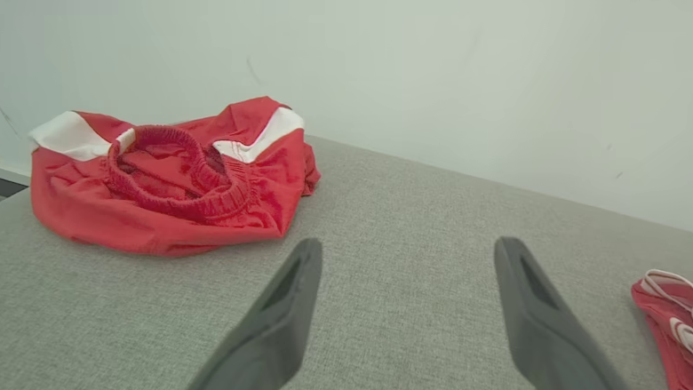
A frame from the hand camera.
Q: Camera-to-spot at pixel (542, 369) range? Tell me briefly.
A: Close to 72 mm.
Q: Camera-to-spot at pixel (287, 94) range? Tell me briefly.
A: Close to 702 mm.
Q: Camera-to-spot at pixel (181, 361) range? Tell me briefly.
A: Close to 227 mm.
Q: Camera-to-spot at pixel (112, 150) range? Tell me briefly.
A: Close to 330 mm.
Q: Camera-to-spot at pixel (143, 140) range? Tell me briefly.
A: Close to 362 mm.
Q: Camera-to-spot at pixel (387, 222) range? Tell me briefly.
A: Close to 352 mm.
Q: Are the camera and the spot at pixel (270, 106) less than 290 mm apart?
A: No
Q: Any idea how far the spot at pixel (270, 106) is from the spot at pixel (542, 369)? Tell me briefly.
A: About 345 mm apart.
